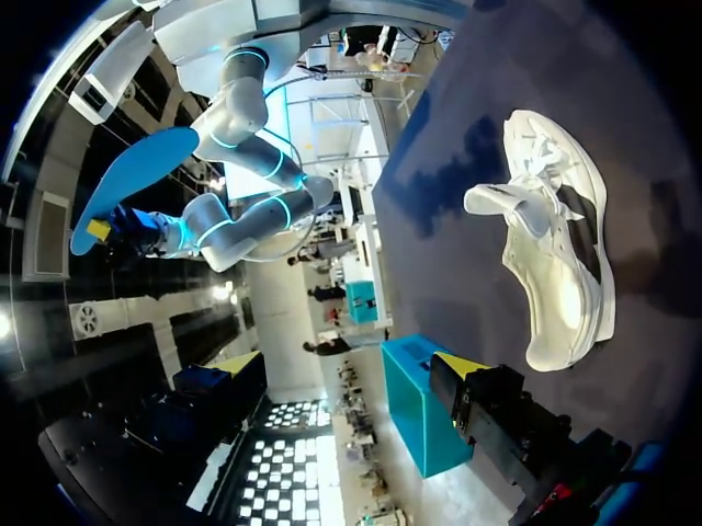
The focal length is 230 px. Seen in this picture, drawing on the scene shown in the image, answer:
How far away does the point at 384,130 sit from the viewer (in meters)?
2.634

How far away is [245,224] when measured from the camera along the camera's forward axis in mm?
518

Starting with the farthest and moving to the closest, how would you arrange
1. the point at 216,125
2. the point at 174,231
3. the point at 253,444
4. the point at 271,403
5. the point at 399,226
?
the point at 271,403
the point at 253,444
the point at 399,226
the point at 174,231
the point at 216,125

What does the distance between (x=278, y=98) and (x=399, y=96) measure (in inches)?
50.39

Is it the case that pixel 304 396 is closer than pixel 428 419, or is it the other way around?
pixel 428 419

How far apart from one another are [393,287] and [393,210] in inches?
13.20

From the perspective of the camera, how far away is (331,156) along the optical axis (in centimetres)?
370.6

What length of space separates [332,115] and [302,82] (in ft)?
2.322

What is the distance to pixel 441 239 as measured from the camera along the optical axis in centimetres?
52.3

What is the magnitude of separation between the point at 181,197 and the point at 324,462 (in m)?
8.235

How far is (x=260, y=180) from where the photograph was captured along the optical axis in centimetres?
189.2

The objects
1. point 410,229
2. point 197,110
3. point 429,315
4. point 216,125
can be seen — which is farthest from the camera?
point 197,110

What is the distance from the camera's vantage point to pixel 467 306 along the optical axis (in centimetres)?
44.6

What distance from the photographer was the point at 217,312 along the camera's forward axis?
591.7 cm

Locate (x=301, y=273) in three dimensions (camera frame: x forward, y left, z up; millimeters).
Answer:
(6862, 1430, -147)

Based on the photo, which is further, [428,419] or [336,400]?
[336,400]

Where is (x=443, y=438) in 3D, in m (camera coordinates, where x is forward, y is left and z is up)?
(0.383, -0.212, -0.381)

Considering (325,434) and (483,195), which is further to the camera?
(325,434)

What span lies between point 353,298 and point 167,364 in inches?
182.05

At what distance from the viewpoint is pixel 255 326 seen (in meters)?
6.916

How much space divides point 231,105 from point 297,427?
25.985 ft

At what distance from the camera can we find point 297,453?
206.86 inches

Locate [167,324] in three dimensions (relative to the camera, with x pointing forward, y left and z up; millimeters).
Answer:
(3751, 3898, -1212)
